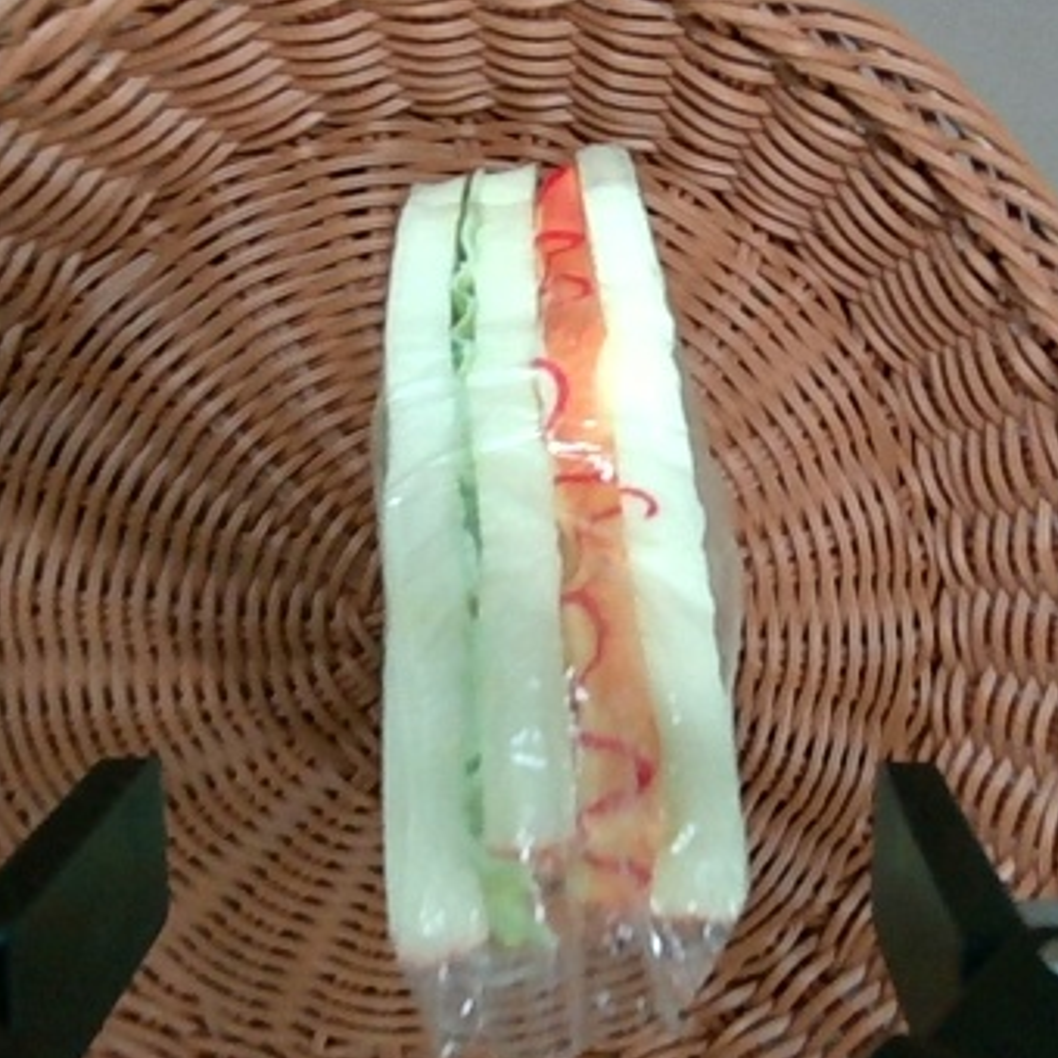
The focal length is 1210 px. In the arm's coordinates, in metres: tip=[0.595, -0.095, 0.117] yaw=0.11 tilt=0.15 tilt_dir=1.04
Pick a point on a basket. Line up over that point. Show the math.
Basket: at (20, 440)
Spot straight below the gripper: (529, 779)
Gap right in the image ≈ -0.107 m
Gap up in the image ≈ 0.039 m
Image right, in the arm's axes = (cos(yaw), sin(yaw)) = (cos(0.11), sin(0.11)) = (0.994, 0.110)
Image up, in the arm's axes = (-sin(yaw), cos(yaw)) = (-0.110, 0.994)
Move = gap right · image right + gap up · image up = -0.107 · (0.994, 0.110) + 0.039 · (-0.110, 0.994) = (-0.111, 0.027) m
Goal = tip + move = (0.595, -0.095) + (-0.111, 0.027) = (0.484, -0.068) m
Length of the move = √((-0.111)² + 0.027²) = 0.114 m
Lined up already (within 0.02 m)? 0.114 ≥ 0.02, so no
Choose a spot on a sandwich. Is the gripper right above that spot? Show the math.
Sandwich: at (552, 614)
Spot straight below the gripper: (529, 779)
Gap right in the image ≈ 0.004 m
Gap up in the image ≈ 0.021 m
Image right, in the arm's axes = (cos(yaw), sin(yaw)) = (cos(0.11), sin(0.11)) = (0.994, 0.110)
Image up, in the arm's axes = (-sin(yaw), cos(yaw)) = (-0.110, 0.994)
Move = gap right · image right + gap up · image up = 0.004 · (0.994, 0.110) + 0.021 · (-0.110, 0.994) = (0.002, 0.021) m
Goal = tip + move = (0.595, -0.095) + (0.002, 0.021) = (0.597, -0.074) m
Length of the move = √(0.002² + 0.021²) = 0.021 m
Lined up (within 0.02 m)? 0.021 ≥ 0.02, so no
